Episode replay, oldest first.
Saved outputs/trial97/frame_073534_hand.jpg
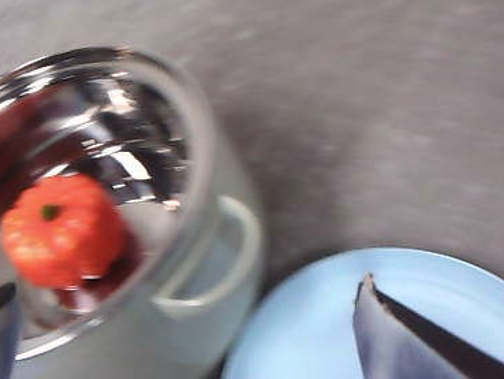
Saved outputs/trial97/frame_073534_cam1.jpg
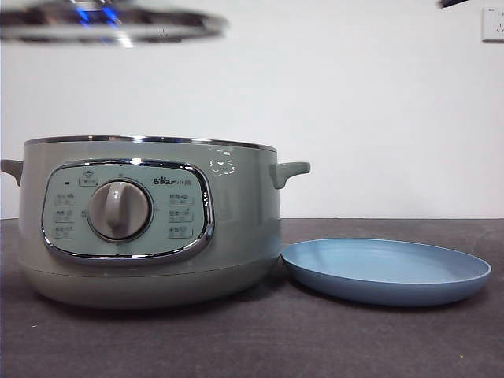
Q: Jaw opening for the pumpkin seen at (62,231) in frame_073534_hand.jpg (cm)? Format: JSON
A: {"estimate_cm": 7.6}
